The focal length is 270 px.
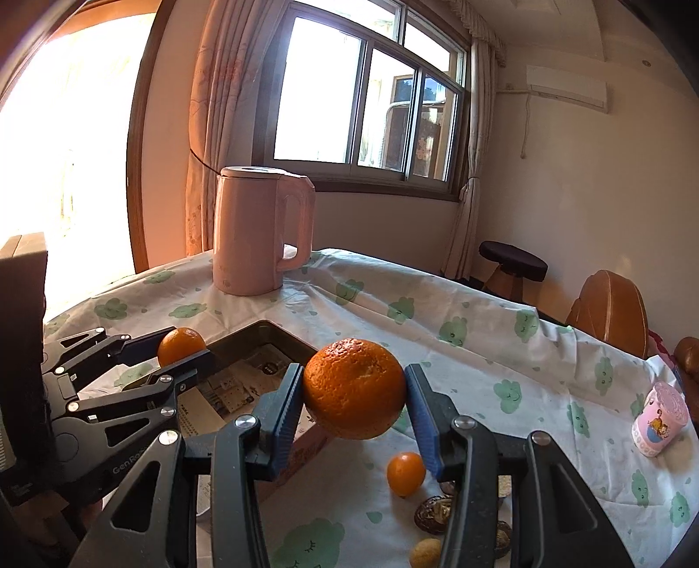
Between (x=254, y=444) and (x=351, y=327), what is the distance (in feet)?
1.06

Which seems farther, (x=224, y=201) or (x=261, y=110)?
(x=261, y=110)

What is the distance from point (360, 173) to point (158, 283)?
134.8 centimetres

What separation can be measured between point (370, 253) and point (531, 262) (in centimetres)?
122.1

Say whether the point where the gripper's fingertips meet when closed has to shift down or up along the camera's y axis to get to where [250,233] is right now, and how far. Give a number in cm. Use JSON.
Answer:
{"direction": "up", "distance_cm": 14.7}

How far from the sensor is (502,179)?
2001mm

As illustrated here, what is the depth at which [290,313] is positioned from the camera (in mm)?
410

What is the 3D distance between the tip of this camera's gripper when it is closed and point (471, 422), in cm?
6.7

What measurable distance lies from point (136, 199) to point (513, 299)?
2473mm

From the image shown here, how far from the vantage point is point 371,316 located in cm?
41.6

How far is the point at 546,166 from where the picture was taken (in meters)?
1.66

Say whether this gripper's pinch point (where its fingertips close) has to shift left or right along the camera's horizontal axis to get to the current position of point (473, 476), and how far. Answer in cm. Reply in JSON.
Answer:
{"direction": "right", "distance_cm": 2.9}

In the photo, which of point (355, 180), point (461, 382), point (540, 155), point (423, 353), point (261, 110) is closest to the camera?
point (461, 382)

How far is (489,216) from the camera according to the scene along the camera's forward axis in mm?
2188

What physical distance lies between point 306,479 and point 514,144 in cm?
271.6

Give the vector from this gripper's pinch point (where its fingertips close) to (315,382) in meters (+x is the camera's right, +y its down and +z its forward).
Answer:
(-0.016, -0.004, -0.027)

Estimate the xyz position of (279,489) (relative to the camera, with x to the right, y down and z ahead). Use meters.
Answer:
(-0.060, 0.154, 0.175)

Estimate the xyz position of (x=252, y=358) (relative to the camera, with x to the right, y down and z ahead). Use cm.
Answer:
(-12.2, 7.0, 30.8)

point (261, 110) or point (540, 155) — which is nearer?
point (261, 110)

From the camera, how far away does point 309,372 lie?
0.355 ft

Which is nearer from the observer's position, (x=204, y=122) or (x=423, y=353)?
(x=423, y=353)

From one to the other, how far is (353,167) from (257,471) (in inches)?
61.91

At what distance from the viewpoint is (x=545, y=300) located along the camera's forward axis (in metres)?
1.97

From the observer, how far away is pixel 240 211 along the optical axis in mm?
390

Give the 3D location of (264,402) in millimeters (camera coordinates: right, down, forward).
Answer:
(-32, 37, 89)

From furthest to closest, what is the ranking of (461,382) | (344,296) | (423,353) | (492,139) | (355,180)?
(492,139) > (355,180) > (344,296) > (423,353) > (461,382)

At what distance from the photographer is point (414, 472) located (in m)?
0.18
